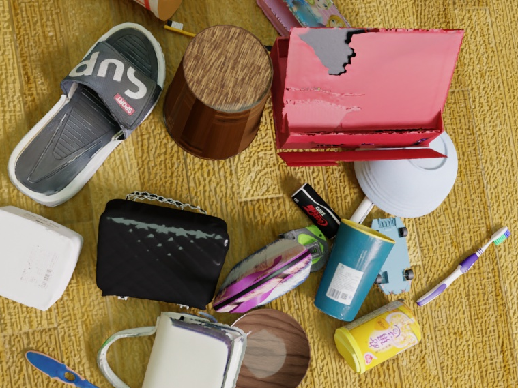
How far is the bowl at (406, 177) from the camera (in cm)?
86.4
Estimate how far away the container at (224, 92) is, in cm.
76.8
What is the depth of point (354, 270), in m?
0.79
